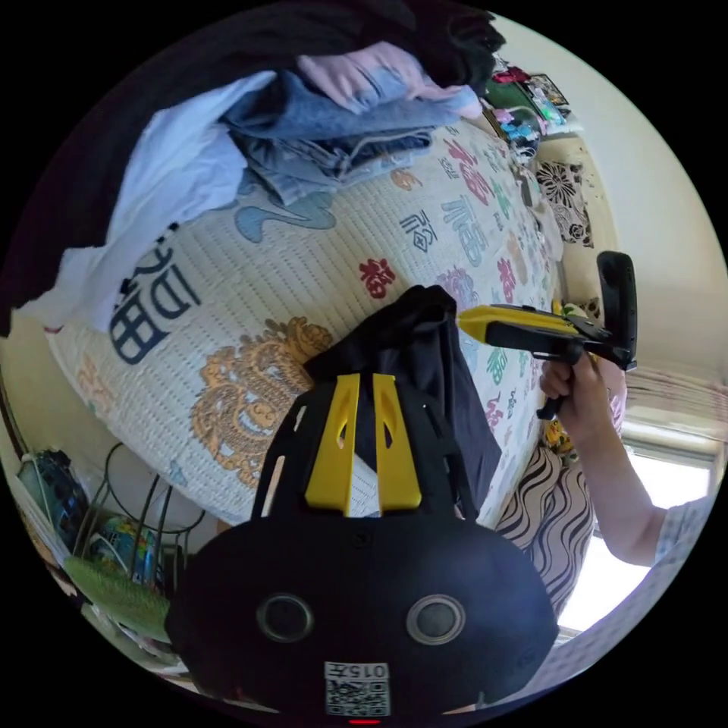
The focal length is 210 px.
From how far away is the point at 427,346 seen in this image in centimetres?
26.0

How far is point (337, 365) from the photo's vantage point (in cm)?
22.2

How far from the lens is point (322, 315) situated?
8.73 inches

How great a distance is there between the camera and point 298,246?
7.67 inches

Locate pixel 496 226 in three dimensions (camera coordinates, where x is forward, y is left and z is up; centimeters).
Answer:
(47.3, -38.1, 43.1)

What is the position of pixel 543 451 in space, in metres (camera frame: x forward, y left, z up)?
(1.034, -1.131, -0.511)

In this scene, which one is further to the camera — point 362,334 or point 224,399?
point 362,334

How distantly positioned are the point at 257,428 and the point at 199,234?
0.200 m

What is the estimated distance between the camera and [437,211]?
11.97 inches

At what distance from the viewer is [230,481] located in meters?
0.173

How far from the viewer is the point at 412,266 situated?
0.281 meters

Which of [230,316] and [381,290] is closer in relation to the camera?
[230,316]

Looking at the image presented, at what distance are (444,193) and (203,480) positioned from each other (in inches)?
22.91

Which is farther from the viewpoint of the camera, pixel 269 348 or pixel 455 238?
pixel 455 238

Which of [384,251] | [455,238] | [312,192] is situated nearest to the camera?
[312,192]

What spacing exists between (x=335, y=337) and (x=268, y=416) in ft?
0.365

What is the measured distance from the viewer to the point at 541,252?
879 mm

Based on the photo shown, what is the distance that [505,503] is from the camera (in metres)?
0.885

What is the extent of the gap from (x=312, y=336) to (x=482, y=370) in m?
0.370

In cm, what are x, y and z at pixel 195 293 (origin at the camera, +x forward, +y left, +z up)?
(14.5, 15.4, 7.0)

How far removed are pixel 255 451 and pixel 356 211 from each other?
0.996 feet

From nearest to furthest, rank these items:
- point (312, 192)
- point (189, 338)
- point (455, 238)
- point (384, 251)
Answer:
point (189, 338), point (312, 192), point (384, 251), point (455, 238)

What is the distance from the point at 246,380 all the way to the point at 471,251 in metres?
0.466
